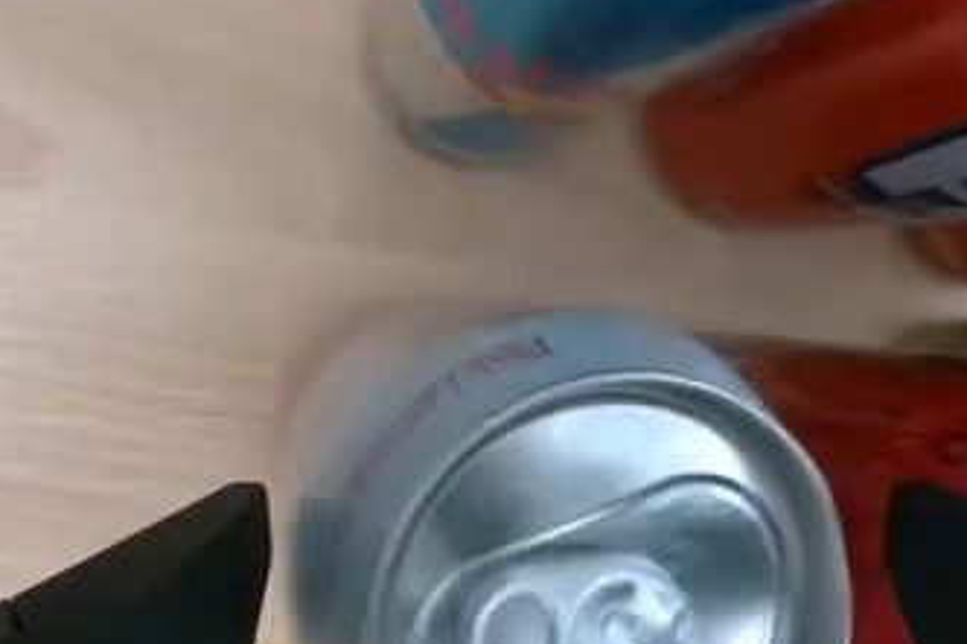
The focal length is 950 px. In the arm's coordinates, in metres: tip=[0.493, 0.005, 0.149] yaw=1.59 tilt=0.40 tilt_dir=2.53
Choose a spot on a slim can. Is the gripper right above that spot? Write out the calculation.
Slim can: at (575, 578)
Going straight down, the gripper lands at: (592, 512)
Offset right in the image: about -0.004 m
Offset up in the image: about -0.006 m
Image right, in the arm's axes = (cos(yaw), sin(yaw)) = (cos(1.59), sin(1.59)) = (-0.019, 1.000)
Image up, in the arm's axes = (-sin(yaw), cos(yaw)) = (-1.000, -0.019)
Move = offset right * image right + offset up * image up = -0.004 * (-0.019, 1.000) + (-0.006) * (-1.000, -0.019) = (0.006, -0.004) m
Target = tip + move = (0.493, 0.005) + (0.006, -0.004) = (0.499, 0.001) m
Length of the move = sqrt(0.006^2 + (-0.004)^2) = 0.007 m
Lined up (within 0.02 m)? 0.007 < 0.02, so yes
